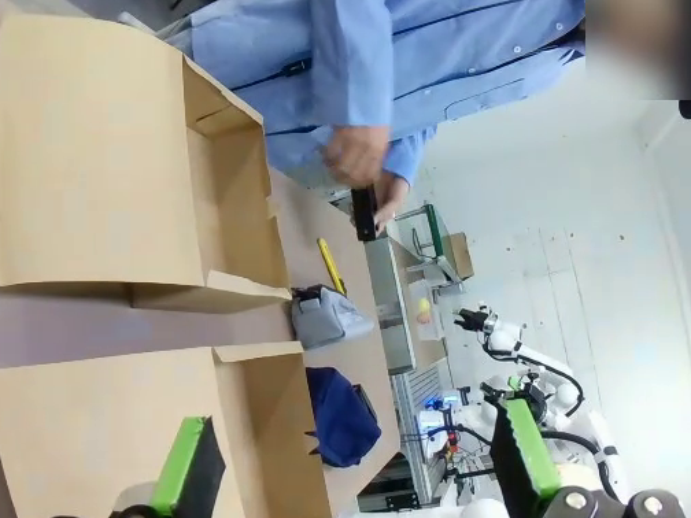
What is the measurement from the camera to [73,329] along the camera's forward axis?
14.01 inches

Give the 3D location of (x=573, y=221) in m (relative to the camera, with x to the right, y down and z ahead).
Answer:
(1.767, -0.307, 3.580)

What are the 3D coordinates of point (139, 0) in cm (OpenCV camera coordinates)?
(-84.0, -106.6, 172.9)

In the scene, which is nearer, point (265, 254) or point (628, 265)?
point (265, 254)

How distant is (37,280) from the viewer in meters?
0.286

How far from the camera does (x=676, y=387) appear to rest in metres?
3.061

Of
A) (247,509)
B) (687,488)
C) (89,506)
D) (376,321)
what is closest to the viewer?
(89,506)

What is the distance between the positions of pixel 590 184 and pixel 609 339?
3.994 feet

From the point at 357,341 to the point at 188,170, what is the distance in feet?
2.237

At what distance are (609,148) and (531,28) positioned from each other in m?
3.490

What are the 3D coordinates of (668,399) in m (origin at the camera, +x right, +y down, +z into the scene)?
(2.421, 1.023, 3.071)

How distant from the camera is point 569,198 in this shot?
3624 mm

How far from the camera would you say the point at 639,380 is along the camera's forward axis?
3.183 metres

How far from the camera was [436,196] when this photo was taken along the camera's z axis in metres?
3.991

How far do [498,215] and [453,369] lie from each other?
125.1 centimetres

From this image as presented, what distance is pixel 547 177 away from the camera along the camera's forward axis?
3.711m

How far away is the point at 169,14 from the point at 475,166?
2729 mm

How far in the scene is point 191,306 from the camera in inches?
19.11

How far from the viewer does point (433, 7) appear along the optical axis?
25.29 inches

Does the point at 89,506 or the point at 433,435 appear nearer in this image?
the point at 89,506

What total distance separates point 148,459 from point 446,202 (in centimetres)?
381.8

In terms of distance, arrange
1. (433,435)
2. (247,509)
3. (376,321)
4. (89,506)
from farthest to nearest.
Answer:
(433,435), (376,321), (247,509), (89,506)

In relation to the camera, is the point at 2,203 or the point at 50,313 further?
the point at 50,313
